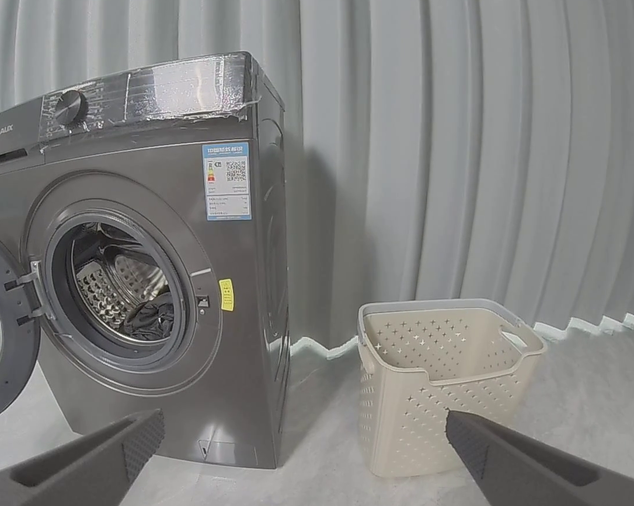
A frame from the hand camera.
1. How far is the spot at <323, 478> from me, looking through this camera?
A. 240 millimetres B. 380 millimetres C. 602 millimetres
C.
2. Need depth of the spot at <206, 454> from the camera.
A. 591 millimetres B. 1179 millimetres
A.
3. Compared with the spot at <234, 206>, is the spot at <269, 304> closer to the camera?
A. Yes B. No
B.
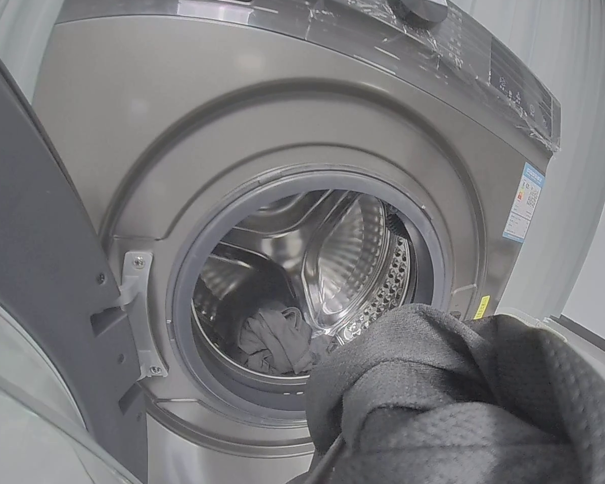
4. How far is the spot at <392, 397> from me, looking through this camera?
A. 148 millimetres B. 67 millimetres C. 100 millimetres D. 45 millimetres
B.
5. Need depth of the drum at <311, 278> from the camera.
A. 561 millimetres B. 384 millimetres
A.
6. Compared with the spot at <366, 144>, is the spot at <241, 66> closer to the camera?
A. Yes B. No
A.
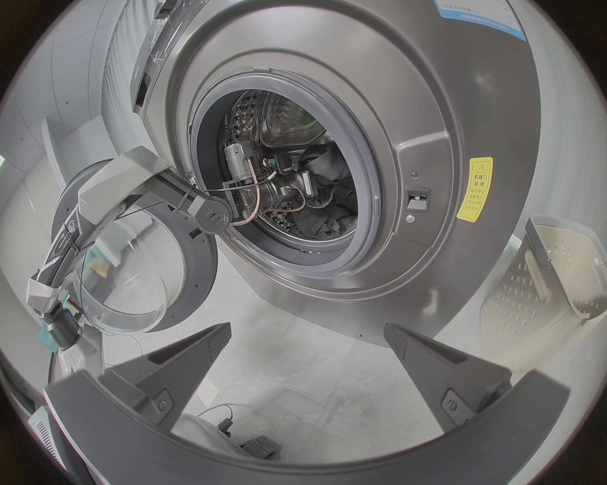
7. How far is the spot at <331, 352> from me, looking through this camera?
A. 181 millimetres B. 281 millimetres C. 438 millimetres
C.
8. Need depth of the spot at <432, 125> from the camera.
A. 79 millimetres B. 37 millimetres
A.
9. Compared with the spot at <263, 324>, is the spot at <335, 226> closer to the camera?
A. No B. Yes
B.
